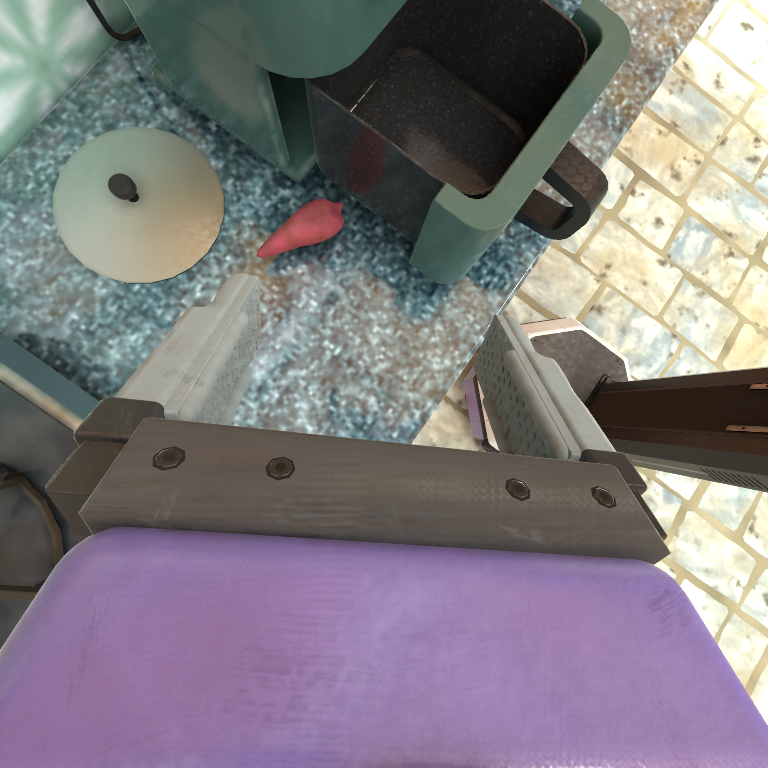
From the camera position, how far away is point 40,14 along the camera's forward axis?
1.317ft

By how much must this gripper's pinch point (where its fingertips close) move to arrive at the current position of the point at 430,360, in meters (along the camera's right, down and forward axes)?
(0.066, -0.007, 0.328)

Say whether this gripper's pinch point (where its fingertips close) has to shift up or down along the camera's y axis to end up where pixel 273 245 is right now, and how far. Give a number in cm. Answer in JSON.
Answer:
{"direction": "up", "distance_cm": 14.2}

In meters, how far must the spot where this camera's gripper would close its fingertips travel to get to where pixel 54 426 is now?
0.37

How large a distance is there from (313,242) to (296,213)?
38 mm

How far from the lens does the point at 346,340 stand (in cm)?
47.1

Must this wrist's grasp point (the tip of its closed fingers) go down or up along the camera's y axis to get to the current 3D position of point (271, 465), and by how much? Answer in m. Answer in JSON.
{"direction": "down", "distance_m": 0.039}

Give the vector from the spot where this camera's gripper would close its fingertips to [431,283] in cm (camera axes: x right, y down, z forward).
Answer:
(6.8, -11.2, 33.5)

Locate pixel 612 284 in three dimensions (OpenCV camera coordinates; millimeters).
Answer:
(884, -385, 1382)

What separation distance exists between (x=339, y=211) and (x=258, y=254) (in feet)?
0.38

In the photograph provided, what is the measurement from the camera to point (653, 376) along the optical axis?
1369 millimetres

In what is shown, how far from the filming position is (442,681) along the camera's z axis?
0.137 ft

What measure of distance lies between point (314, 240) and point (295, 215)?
0.117 feet

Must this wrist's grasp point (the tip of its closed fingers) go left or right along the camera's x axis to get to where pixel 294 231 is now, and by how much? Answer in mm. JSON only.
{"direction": "left", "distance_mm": 104}

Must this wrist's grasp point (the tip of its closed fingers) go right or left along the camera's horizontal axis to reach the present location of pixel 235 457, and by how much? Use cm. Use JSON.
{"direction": "left", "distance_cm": 2.2}

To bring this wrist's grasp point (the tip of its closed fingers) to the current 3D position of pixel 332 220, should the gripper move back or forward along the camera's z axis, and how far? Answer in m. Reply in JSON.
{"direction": "forward", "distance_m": 0.286}

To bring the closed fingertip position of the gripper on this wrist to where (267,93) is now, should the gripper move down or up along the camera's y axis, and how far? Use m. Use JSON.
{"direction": "up", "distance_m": 0.260}

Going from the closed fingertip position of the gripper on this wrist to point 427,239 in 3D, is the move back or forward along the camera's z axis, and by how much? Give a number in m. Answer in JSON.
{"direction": "forward", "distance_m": 0.229}

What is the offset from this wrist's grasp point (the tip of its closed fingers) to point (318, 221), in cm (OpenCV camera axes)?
(-7.6, -17.2, 28.1)

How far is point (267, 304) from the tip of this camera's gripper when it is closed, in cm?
35.6
